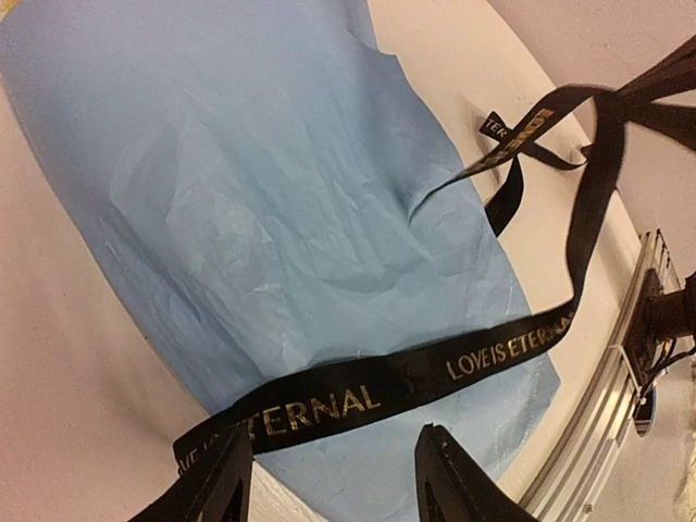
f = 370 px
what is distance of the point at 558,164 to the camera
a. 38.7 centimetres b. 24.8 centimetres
a. 38.7 centimetres
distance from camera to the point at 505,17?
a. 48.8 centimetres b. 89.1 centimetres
a. 48.8 centimetres
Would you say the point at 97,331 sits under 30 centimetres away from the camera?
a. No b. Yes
b. Yes
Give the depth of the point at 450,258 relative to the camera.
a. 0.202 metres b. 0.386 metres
a. 0.202 metres
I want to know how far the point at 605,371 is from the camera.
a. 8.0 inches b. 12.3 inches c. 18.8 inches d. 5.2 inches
b. 12.3 inches
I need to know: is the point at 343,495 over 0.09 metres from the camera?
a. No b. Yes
b. Yes
